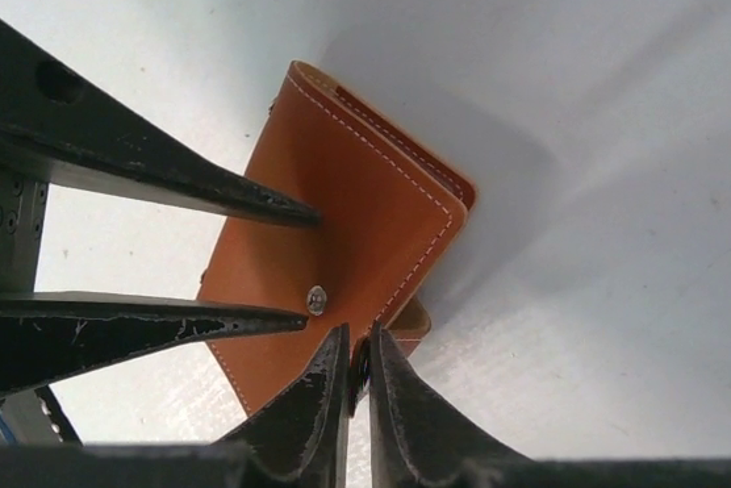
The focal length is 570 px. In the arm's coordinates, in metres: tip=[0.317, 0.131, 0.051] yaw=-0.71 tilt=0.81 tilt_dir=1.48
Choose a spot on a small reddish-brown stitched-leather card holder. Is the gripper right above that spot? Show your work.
Small reddish-brown stitched-leather card holder: at (334, 155)
Going straight down, the gripper lands at: (424, 300)
Gap right in the picture ≈ -0.023 m
Gap up in the picture ≈ 0.046 m
Picture right, in the arm's axes = (cos(yaw), sin(yaw)) = (cos(-0.71), sin(-0.71)) = (0.758, -0.652)
Picture up, in the arm's axes = (-sin(yaw), cos(yaw)) = (0.652, 0.758)
Move = gap right × picture right + gap up × picture up = -0.023 × (0.758, -0.652) + 0.046 × (0.652, 0.758) = (0.013, 0.050) m
Goal = tip + move = (0.317, 0.131) + (0.013, 0.050) = (0.330, 0.181) m
Distance to move = √(0.013² + 0.050²) = 0.052 m
Lined up (within 0.02 m)? 0.052 ≥ 0.02, so no
